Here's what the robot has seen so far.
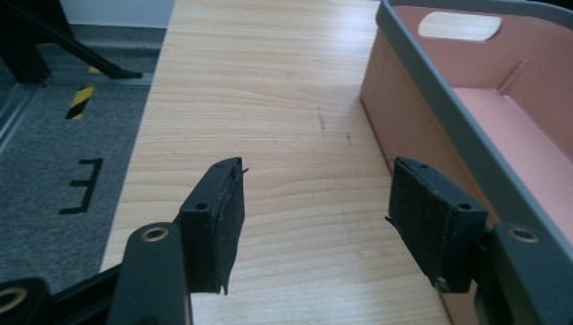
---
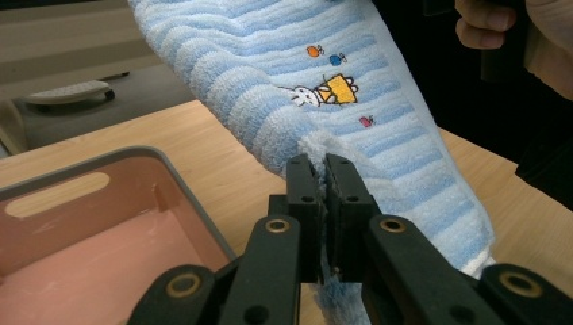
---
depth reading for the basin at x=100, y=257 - 29.9 centimetres
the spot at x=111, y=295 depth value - 27.0 centimetres
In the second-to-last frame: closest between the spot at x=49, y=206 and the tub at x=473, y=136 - the tub at x=473, y=136
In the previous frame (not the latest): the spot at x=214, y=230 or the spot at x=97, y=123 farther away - the spot at x=97, y=123
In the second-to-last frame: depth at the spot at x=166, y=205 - 19.1 centimetres
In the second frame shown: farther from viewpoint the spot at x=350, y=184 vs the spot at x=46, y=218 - the spot at x=46, y=218
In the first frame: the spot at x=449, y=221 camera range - 7.1 centimetres
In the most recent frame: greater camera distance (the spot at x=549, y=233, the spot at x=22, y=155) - the spot at x=22, y=155
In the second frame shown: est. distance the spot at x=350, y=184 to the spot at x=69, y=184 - 42.9 centimetres
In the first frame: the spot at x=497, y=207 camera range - 11.9 centimetres
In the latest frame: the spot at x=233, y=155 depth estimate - 43.6 centimetres
